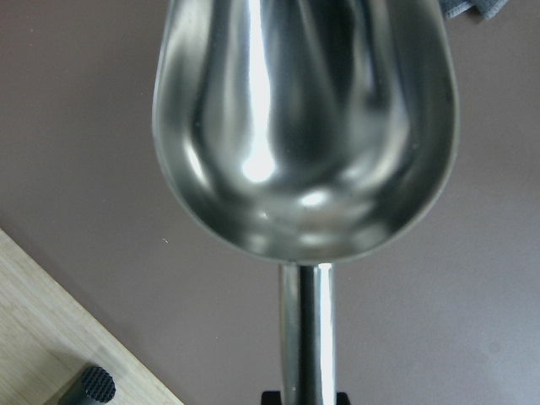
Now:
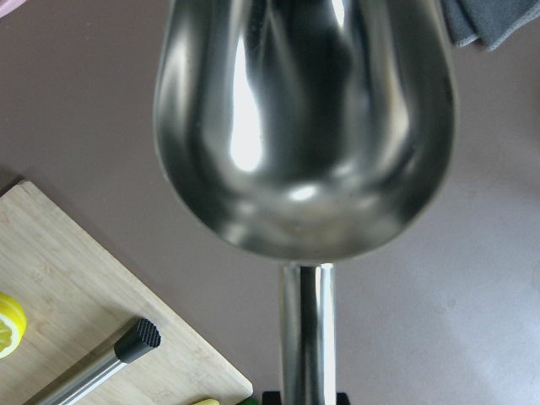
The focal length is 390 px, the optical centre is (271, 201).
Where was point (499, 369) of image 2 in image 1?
out of view
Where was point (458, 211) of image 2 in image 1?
[474, 261]
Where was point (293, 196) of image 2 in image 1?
moved
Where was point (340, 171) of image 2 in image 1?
moved
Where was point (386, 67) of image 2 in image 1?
moved
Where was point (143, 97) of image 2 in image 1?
[66, 137]
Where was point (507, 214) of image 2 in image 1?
out of view
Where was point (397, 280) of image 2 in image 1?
[410, 363]
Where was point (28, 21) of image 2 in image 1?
out of view
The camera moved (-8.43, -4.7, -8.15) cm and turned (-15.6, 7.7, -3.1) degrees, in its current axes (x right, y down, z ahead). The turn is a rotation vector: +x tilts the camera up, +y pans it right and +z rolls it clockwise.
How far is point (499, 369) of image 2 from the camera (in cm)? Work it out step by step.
In image 1: out of view, so can't triangulate
Depth by eye ≈ 58.5 cm
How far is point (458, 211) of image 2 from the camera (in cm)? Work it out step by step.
In image 1: (474, 261)
Lens distortion: small
Corrected for the turn = (474, 261) rotated by (15.6, -7.7, 3.1) degrees = (410, 163)
Parallax in x = 410 − 458 = -48 px
Pixels from centre = 410 − 271 = 139 px
Depth = (focal length × move right − pixels from centre × move ahead) ÷ parallax = (390 × (-8.43) − 139 × (-8.15)) ÷ (-48) = (-3287.7 − (-1132.85)) ÷ (-48) = -2154.85 ÷ (-48) = 44.9 cm
